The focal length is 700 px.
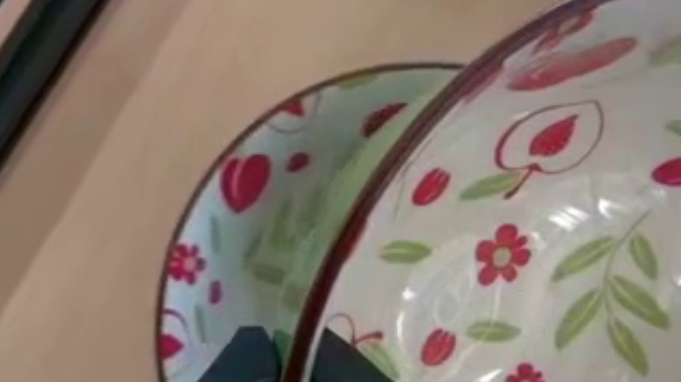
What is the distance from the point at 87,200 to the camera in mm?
241

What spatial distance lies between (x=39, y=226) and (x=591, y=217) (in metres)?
0.189

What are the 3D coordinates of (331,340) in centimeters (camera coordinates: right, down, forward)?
(-0.1, 2.1, 9.7)

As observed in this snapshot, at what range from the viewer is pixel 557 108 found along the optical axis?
0.433 ft

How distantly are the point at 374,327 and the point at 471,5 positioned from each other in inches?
7.11

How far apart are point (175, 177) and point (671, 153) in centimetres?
15.8

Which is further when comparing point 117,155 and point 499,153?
point 117,155

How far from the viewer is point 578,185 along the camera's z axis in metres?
0.143

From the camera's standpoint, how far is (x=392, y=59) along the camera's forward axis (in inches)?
10.58

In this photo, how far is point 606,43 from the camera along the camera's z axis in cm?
12.4

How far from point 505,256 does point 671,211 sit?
0.112 feet

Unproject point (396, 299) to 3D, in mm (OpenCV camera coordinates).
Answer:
(10, 20, 129)

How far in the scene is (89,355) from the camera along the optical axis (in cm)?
23.5

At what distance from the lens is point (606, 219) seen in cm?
14.6

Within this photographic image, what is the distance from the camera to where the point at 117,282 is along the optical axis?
0.786 feet

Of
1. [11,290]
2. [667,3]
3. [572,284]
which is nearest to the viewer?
[667,3]

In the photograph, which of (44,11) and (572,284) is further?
(44,11)

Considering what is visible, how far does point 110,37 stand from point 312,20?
0.076 metres

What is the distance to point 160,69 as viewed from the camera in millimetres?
249

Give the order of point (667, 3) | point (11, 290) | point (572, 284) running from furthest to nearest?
1. point (11, 290)
2. point (572, 284)
3. point (667, 3)

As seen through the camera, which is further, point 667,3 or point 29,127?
point 29,127

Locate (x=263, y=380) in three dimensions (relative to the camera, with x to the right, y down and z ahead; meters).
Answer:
(-0.009, 0.022, 0.081)
